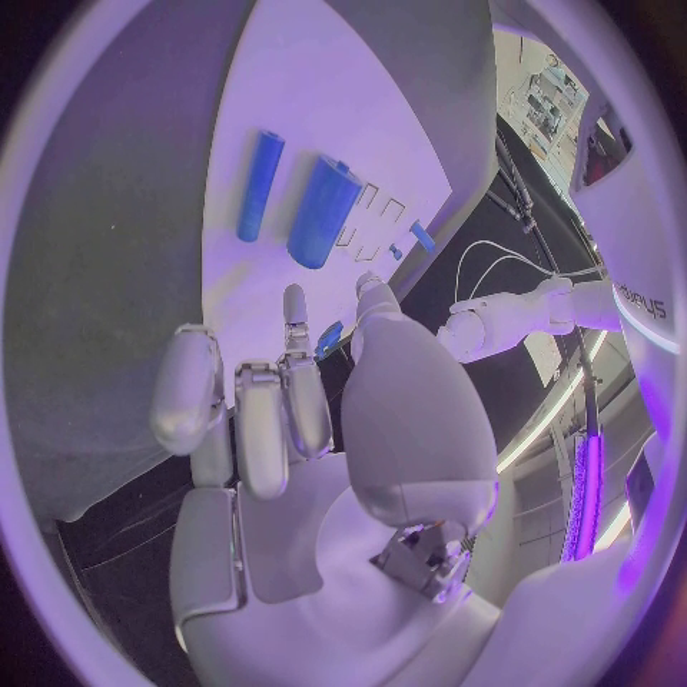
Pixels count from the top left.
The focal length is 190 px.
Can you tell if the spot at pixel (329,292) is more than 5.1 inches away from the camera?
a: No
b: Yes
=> b
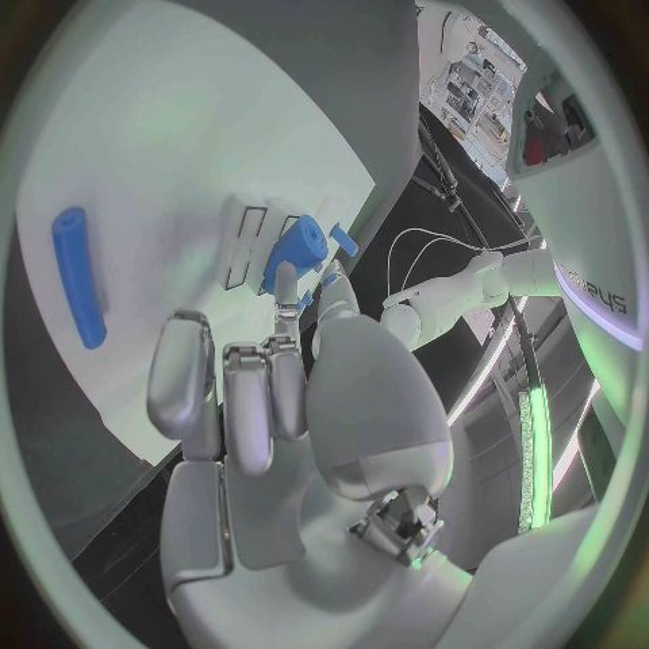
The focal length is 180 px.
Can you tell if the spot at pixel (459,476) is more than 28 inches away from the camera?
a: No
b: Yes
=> b
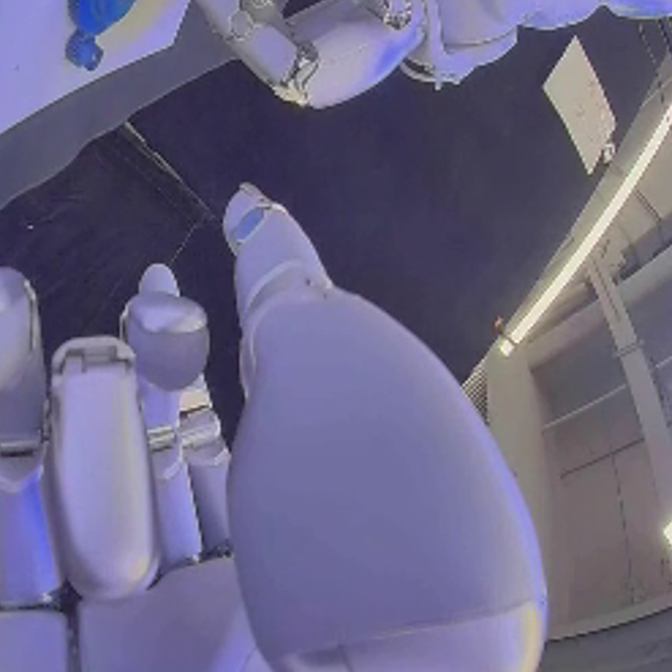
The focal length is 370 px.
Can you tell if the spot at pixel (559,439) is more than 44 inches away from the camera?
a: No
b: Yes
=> b
